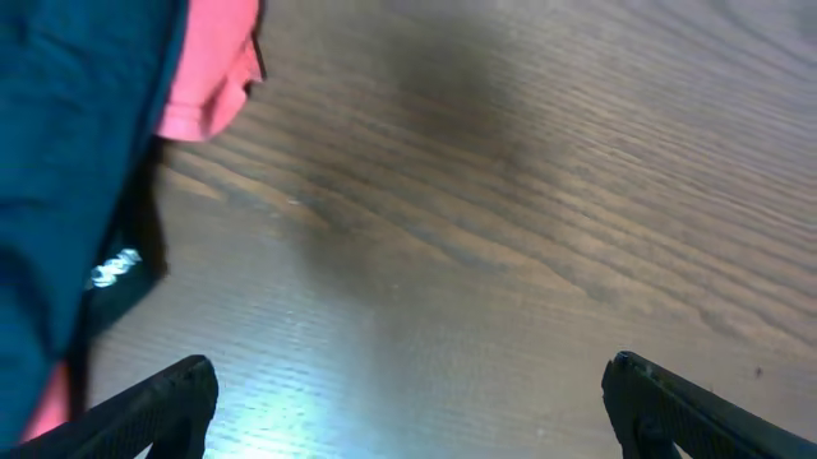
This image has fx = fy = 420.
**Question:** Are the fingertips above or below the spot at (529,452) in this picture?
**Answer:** above

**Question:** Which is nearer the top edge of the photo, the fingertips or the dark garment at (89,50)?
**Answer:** the dark garment at (89,50)

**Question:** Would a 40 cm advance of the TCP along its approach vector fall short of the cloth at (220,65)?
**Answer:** no

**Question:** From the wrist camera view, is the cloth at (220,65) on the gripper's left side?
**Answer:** yes

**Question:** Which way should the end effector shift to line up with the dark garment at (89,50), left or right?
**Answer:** left

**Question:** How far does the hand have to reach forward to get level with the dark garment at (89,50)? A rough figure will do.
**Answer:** 5 in

